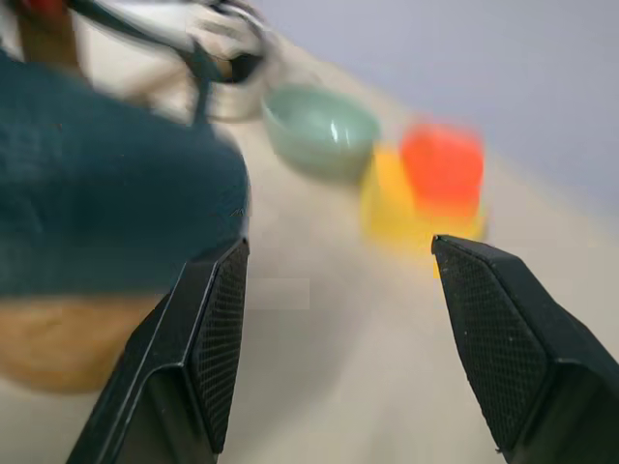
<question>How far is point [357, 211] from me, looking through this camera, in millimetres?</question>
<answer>399 millimetres</answer>
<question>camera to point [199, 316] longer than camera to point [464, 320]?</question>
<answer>No</answer>
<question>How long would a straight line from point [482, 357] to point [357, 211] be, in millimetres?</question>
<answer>326 millimetres</answer>
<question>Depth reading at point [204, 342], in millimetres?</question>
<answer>65 millimetres</answer>
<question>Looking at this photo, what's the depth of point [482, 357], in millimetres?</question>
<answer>77 millimetres</answer>
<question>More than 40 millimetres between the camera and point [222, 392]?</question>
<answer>Yes</answer>
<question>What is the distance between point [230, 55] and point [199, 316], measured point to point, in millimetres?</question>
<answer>437 millimetres</answer>
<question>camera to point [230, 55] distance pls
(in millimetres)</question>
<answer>438 millimetres</answer>
